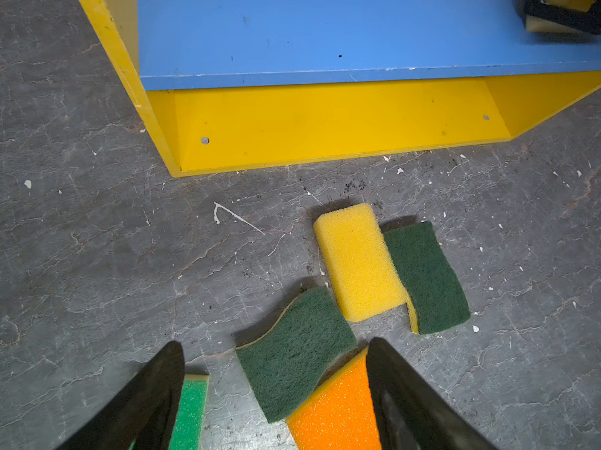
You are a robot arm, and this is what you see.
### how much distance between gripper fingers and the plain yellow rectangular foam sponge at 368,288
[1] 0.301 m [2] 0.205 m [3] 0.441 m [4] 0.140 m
[2]

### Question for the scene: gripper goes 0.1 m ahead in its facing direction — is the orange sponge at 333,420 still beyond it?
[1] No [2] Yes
[1]

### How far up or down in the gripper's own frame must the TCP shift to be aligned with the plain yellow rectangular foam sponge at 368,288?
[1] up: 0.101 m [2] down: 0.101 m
[2]

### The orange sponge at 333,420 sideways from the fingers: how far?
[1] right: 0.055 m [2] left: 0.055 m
[1]

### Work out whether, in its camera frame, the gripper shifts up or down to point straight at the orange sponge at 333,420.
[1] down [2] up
[1]

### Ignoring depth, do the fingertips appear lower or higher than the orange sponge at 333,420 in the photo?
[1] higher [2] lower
[1]

